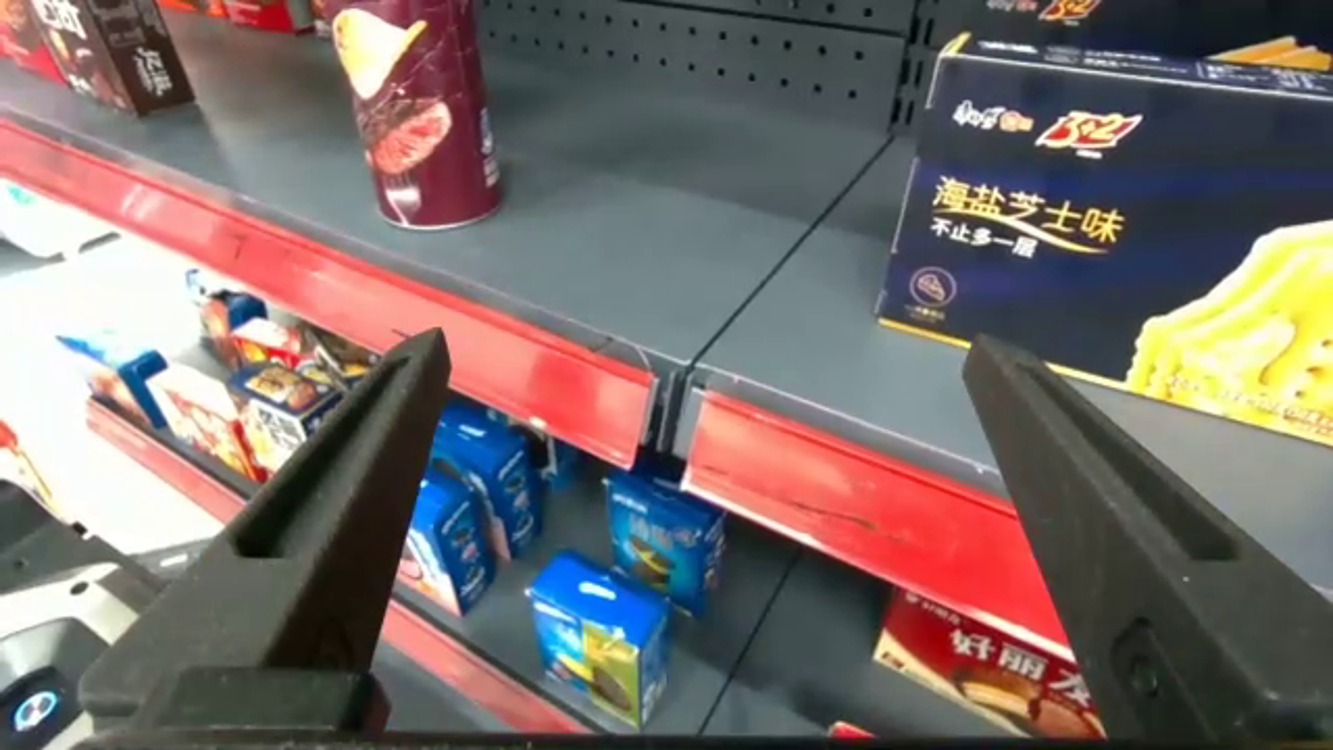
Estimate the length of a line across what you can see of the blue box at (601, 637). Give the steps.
True span ≈ 12.2 cm
Opposite edges: (532, 603), (666, 670)
Apparent span = √((666 - 532)² + (670 - 603)²) = 150 px
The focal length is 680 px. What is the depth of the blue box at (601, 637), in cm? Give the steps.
Distance = focal length · true span / apparent span = 680 · 12.2 / 150 = 55.3 cm
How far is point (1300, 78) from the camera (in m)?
0.21
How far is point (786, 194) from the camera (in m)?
0.39
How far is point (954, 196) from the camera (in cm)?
25.5
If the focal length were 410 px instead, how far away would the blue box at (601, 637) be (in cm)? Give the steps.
Distance = focal length · true span / apparent span = 410 · 12.2 / 150 = 33.3 cm
